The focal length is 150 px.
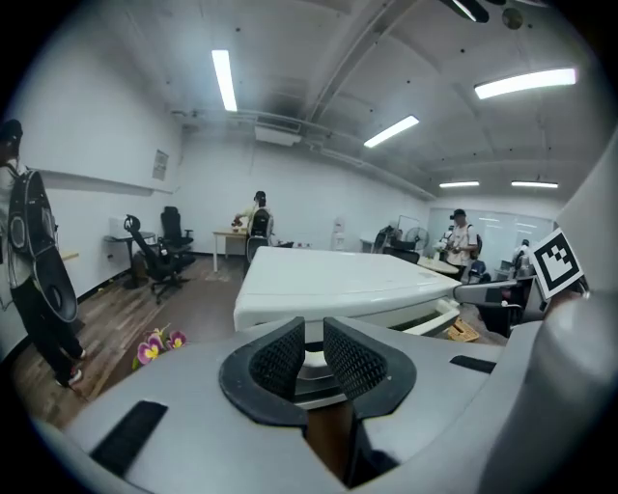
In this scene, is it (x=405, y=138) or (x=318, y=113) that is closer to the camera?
(x=318, y=113)

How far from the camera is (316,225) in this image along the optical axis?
3.73 meters

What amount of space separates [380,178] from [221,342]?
16.164 feet

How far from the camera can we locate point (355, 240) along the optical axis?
4160mm

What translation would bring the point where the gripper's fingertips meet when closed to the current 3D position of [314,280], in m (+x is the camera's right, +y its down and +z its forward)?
(-0.008, -0.008, 0.078)

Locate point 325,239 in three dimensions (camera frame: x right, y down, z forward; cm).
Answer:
(31.8, -16.2, 388.8)

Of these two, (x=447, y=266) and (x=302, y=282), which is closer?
(x=302, y=282)

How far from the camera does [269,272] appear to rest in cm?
19.4

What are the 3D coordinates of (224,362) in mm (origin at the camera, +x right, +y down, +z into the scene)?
(-41, 54, 50)

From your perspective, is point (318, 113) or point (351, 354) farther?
point (318, 113)

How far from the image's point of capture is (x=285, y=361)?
0.256 feet

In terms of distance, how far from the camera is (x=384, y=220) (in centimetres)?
431.4

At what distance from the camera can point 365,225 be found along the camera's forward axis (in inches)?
163.23

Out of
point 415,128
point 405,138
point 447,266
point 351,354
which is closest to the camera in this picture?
point 351,354

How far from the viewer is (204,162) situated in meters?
2.65

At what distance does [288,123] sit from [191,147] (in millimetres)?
2365

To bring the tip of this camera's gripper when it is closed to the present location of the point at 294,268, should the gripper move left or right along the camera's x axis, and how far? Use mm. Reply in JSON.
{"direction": "left", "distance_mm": 39}

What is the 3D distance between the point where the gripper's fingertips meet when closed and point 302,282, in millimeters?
72

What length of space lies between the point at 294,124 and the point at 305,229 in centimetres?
236.6

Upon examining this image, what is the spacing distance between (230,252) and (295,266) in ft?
11.81

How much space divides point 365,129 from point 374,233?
2.87 m

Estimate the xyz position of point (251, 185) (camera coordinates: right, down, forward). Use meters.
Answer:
(-1.446, -1.396, 3.103)

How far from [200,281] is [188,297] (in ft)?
0.52

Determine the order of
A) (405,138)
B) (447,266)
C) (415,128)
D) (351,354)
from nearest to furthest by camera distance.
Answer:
(351,354), (447,266), (415,128), (405,138)

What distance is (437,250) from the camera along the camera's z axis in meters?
1.71

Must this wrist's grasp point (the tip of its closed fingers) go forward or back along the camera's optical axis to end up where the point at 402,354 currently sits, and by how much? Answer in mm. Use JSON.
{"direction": "back", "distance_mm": 57}

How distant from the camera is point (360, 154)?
332.8 cm
